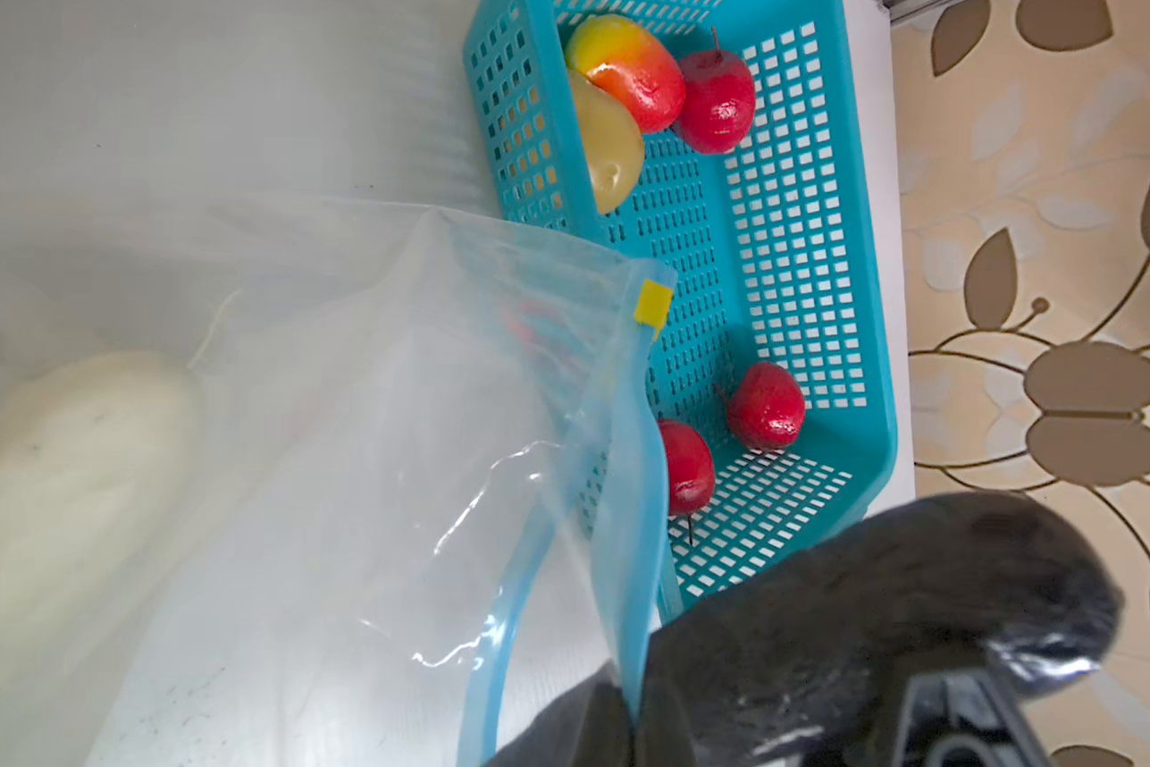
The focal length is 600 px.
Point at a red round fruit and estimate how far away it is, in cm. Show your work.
Position in the image: (763, 413)
Edges: (747, 446), (789, 375)
Size in the image = √((789 − 747)² + (446 − 375)²) = 82 px
Physical size ≈ 5.7 cm
Depth = focal length × physical size / size in the image = 600 × 5.7 / 82 = 41.7 cm
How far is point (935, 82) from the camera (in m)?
0.730
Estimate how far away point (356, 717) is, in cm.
27.2
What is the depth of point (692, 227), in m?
0.441
